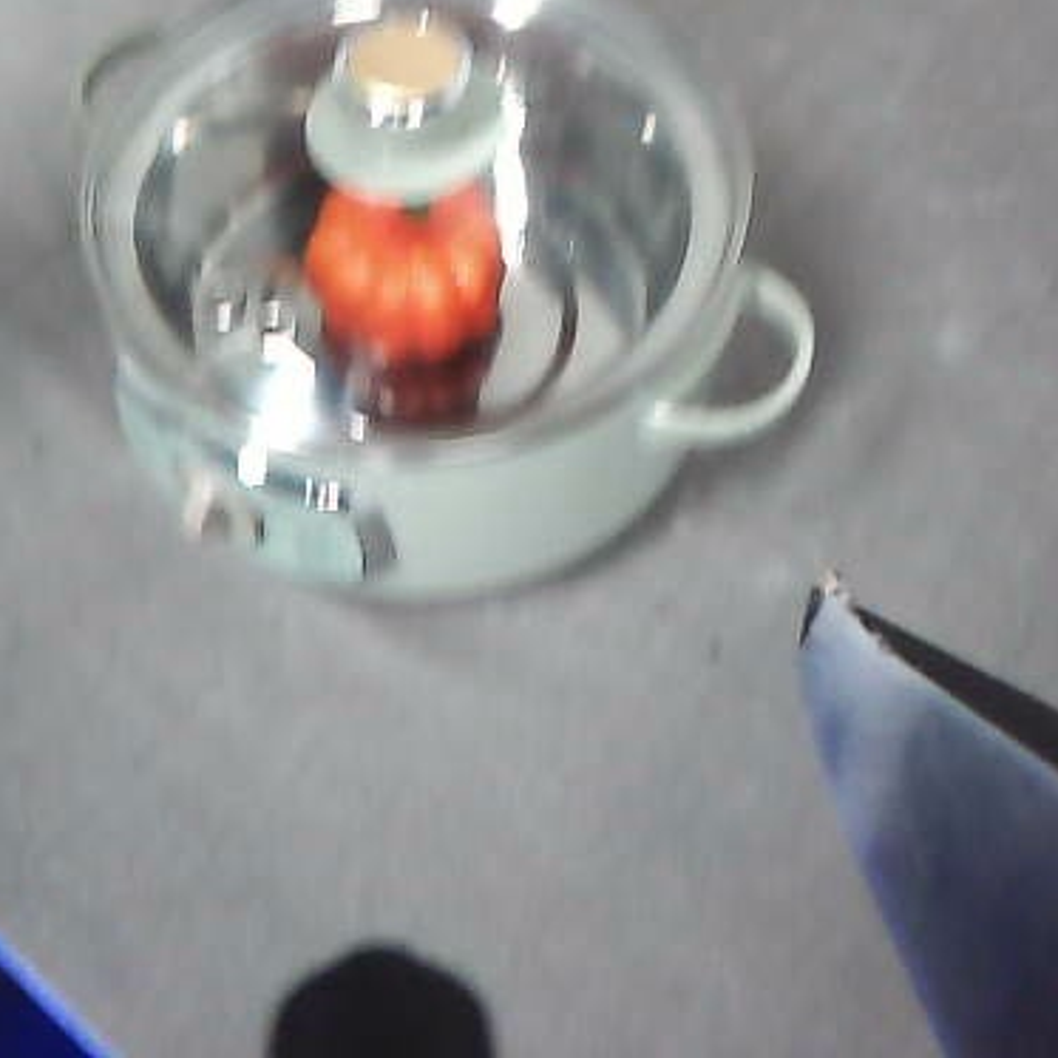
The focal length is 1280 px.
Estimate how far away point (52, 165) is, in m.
0.661
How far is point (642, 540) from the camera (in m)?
0.529
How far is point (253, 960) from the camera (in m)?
0.458
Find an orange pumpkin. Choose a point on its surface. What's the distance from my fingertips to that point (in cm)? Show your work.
Where the fingertips would meet: at (359, 619), depth ≈ 13.4 cm
Orange pumpkin: at (404, 279), depth ≈ 48.6 cm
Ahead = object depth - fingertip depth = 48.6 - 13.4 = 35.2 cm
Right of the fingertips ≈ 1.7 cm
Down from the fingertips ≈ -6.2 cm
Total distance = √(ahead² + right² + down²) = √(35.2² + 1.7² + (-6.2)²) = 35.8 cm
